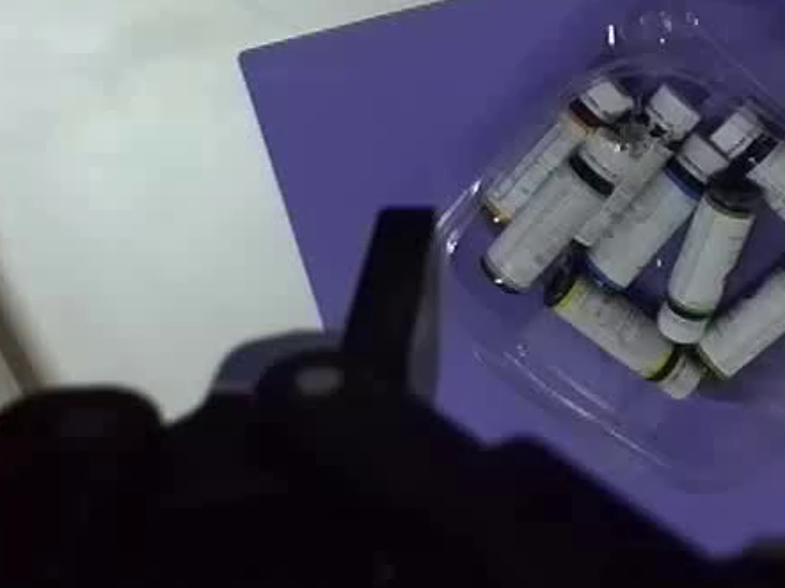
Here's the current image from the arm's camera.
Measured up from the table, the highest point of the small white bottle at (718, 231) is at 0.040 m.
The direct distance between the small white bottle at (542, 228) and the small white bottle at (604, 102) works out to 0.058 m.
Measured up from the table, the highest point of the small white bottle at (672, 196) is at 0.029 m.
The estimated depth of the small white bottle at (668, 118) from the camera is 0.545 m.
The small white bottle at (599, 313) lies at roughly 0.570 m from the camera.
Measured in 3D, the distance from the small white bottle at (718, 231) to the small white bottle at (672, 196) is 0.024 m.
